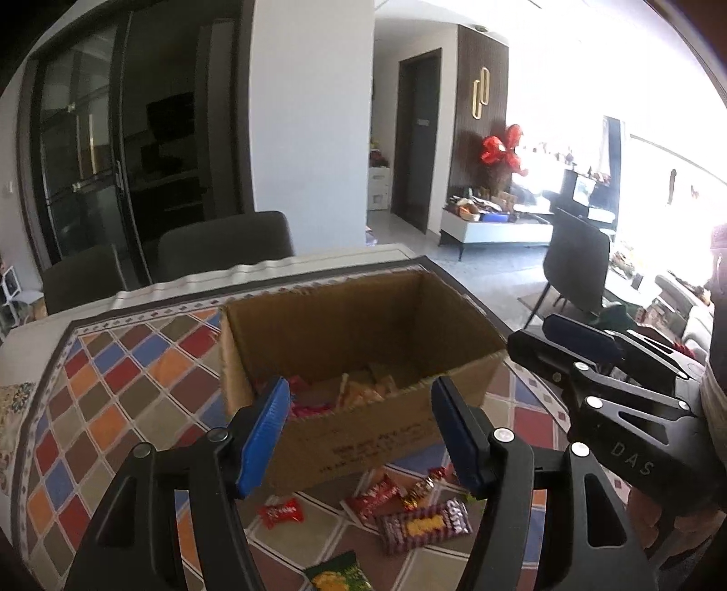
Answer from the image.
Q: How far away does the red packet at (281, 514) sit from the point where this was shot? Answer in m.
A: 0.209
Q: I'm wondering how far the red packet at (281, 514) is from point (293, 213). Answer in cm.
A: 135.6
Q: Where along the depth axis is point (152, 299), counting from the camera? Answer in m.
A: 0.521
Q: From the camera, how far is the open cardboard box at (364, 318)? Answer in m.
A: 0.325
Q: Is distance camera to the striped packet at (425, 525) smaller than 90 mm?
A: No
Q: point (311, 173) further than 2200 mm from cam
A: No
